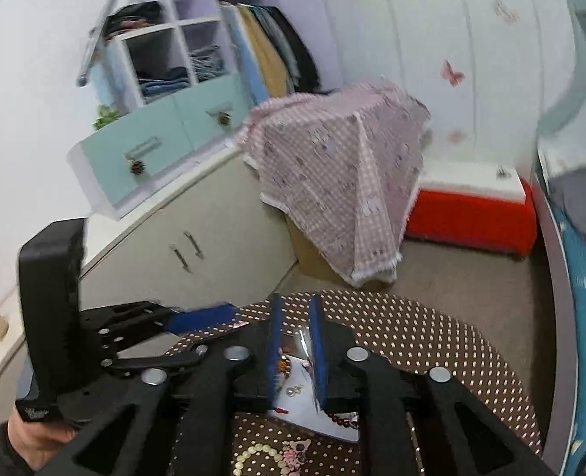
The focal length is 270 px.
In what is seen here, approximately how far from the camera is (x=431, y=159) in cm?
132.8

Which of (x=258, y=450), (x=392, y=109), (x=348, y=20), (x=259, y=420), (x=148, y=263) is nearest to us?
(x=258, y=450)

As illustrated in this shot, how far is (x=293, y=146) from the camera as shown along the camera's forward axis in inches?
37.10

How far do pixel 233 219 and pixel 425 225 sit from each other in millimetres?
944

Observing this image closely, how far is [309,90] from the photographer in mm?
1245

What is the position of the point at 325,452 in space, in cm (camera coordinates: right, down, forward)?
(3.5, 23.0, 21.7)

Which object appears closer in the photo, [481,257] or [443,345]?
[443,345]

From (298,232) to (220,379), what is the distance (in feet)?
3.917

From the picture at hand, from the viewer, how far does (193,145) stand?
2.976 feet

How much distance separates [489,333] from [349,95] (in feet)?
3.936

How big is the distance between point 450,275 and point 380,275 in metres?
0.426

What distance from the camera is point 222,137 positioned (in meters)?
1.010

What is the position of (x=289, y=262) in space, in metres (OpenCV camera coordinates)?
(-0.017, 0.128, 1.388)

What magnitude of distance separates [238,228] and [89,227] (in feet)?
2.008

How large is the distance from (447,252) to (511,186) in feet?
1.649

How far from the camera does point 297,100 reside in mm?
1076

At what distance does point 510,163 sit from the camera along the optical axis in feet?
3.519

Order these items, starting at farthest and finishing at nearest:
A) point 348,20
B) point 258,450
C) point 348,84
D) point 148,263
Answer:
point 348,84 > point 348,20 > point 148,263 > point 258,450

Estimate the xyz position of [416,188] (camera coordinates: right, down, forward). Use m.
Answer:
(0.599, -0.241, 1.187)

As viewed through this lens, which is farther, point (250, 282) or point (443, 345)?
point (250, 282)

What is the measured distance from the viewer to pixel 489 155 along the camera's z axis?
113.2cm

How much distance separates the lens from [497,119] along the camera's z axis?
98.6cm

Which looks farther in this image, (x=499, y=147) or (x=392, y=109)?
(x=499, y=147)
